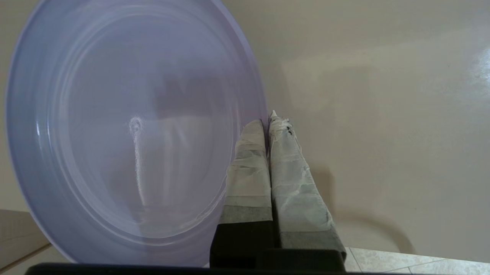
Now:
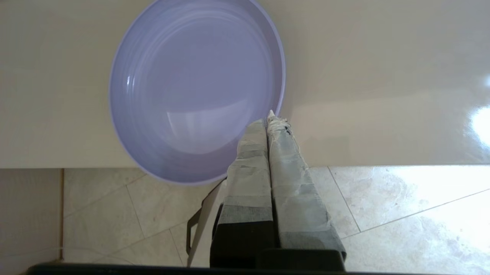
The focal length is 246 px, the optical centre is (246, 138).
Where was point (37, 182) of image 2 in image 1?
hidden
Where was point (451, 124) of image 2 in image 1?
out of view
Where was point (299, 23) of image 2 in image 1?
[292, 17]
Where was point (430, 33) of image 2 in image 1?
out of view
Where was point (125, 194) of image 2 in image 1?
hidden
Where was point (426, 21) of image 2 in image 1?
out of view
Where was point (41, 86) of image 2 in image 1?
out of view
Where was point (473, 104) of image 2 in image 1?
out of view
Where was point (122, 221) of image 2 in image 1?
hidden
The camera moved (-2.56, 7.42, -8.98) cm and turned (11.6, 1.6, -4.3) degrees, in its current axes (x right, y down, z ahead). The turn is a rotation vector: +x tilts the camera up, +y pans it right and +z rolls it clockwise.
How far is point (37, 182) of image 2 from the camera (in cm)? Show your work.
Match in image 1: hidden, so can't triangulate
Estimated depth ~ 144.1 cm
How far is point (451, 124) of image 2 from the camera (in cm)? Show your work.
Match in image 1: out of view, so can't triangulate
Estimated depth ~ 19.1 cm
